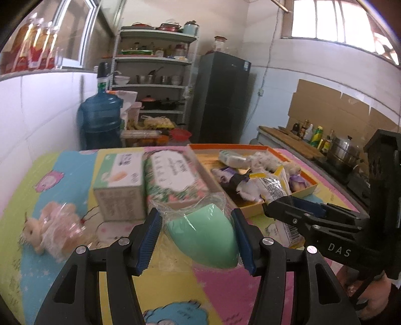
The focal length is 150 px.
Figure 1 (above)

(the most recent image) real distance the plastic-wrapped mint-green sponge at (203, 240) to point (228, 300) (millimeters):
118
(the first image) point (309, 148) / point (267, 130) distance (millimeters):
413
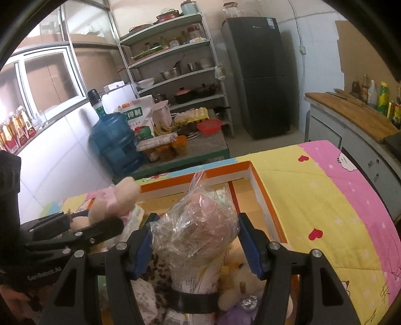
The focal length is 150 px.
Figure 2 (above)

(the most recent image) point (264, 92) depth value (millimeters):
1395
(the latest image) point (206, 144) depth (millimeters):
926
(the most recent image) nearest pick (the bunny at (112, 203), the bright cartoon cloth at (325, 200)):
bunny
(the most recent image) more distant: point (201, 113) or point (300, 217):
point (201, 113)
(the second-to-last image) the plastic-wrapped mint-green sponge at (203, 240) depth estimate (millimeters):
88
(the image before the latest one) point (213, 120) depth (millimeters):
1982
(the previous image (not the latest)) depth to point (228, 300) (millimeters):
128
